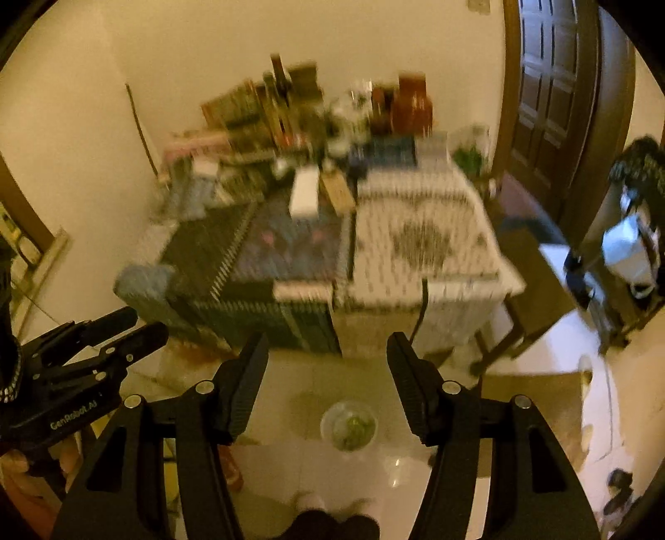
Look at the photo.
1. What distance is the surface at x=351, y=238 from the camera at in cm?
40.3
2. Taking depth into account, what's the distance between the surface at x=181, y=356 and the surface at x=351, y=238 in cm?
106.0
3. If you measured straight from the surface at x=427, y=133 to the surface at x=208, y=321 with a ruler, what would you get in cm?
63.1
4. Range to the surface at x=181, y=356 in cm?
103.9
